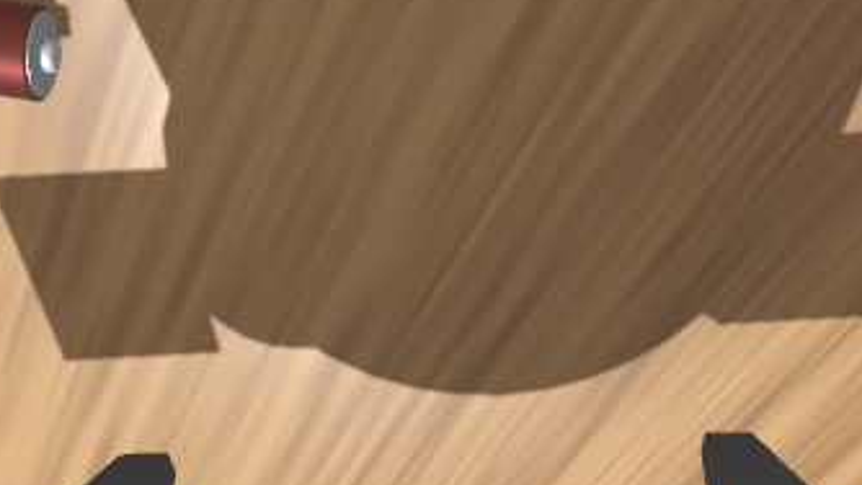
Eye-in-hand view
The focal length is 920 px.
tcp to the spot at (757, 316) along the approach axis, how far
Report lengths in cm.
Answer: 2.2
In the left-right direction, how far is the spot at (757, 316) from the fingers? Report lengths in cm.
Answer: 4.7 right
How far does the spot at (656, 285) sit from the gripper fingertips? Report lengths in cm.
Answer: 4.0
